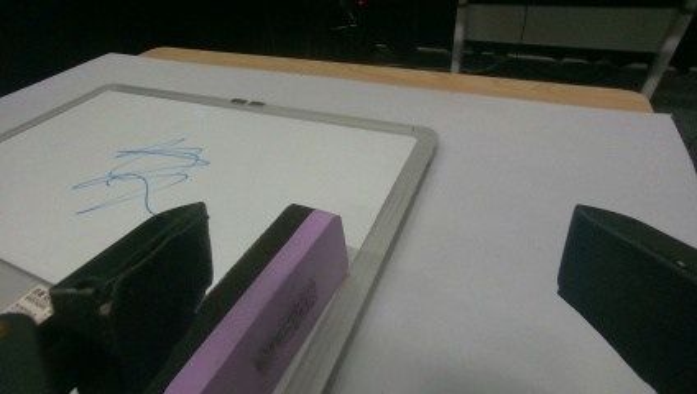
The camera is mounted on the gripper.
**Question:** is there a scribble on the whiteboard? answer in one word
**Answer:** yes

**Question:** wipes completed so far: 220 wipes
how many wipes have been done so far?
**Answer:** 220 wipes

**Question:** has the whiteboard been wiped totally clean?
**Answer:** no, there are still marks on it

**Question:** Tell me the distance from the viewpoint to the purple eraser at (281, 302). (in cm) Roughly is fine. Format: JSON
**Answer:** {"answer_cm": 16}

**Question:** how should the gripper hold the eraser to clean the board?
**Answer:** firmly, dark felt side against the board

